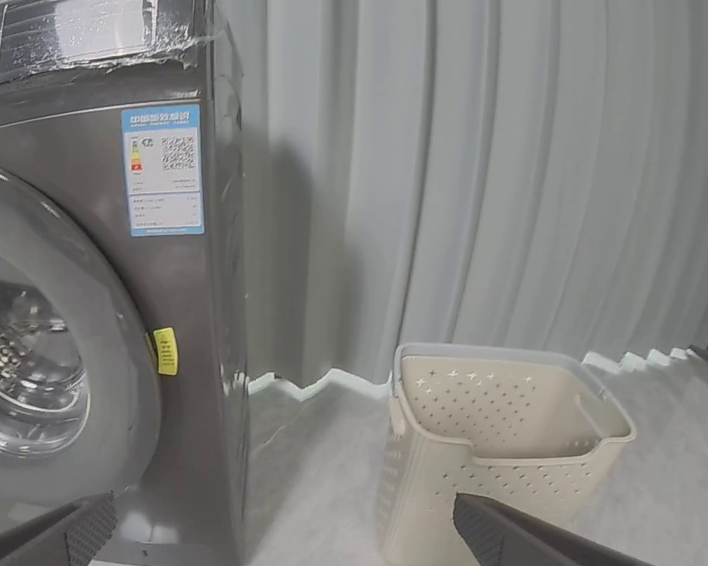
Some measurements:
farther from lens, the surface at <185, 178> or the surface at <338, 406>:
The surface at <338, 406>.
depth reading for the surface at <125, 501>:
15.5 inches.
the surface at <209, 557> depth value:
18.5 inches.
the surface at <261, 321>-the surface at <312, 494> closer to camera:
The surface at <312, 494>.
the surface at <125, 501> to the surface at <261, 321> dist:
24.5 inches.
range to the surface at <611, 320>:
48.2 inches.
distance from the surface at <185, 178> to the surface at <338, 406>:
34.2 inches.
